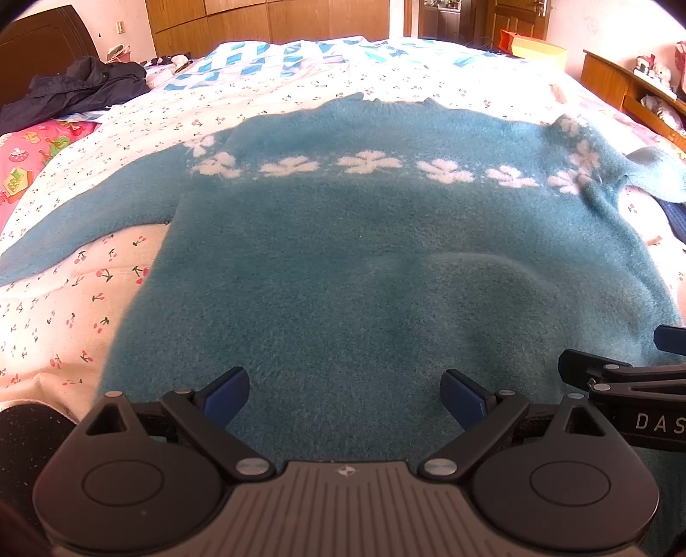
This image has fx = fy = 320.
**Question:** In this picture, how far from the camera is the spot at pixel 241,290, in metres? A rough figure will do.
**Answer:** 0.18 metres

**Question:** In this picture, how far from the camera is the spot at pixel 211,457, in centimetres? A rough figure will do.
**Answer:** 6 centimetres

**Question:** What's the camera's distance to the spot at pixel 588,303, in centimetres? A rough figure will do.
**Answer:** 17 centimetres

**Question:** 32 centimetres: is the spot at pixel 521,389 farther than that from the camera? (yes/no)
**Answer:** no

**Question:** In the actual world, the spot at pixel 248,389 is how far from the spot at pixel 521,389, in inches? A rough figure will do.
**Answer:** 5 inches

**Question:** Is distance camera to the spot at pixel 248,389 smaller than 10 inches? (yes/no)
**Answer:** yes

